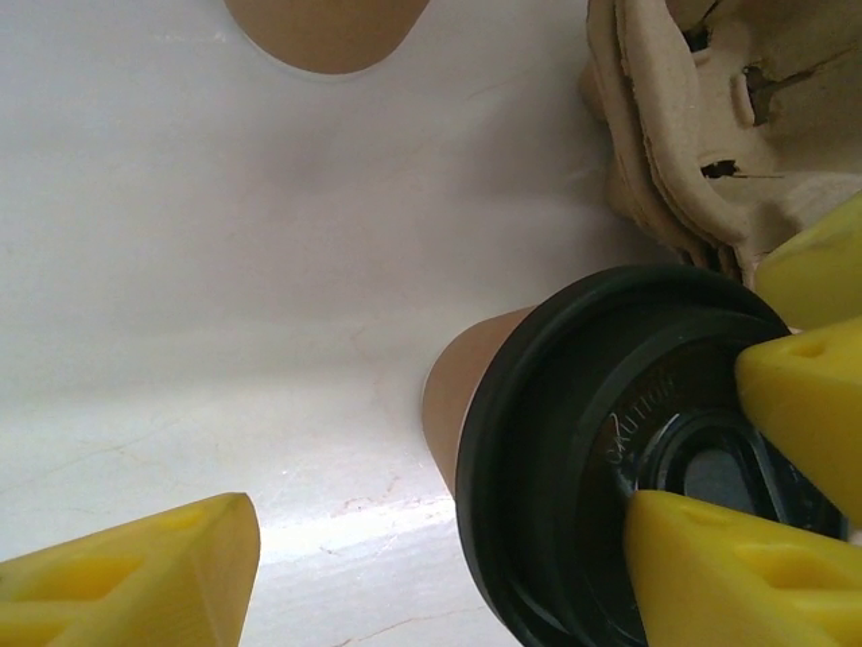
In a pixel editor, which arrow, right or left, would you hold to drag a marker placed on the round black plastic lid over to the lidless cup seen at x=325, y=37?
=> left
If an editor dragged the two together until they overlapped, respecting occlusion by depth, which of the round black plastic lid or the lidless cup would get covered?
=> the lidless cup
Does moving the lidless cup leftward, as the camera sees it, eat into the gap between it and the round black plastic lid?
=> no
With a dark bar growing down from the image's top, would the lidless cup stay uncovered longer than the round black plastic lid?
=> no
